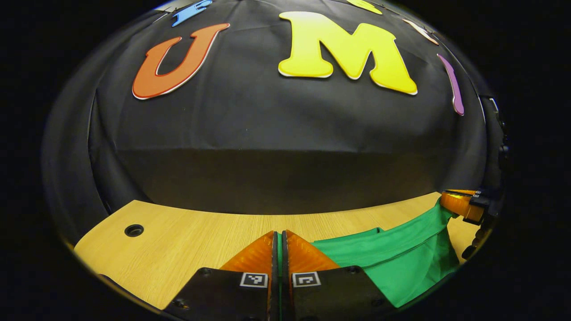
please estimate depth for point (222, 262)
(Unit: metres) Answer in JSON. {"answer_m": 0.142}
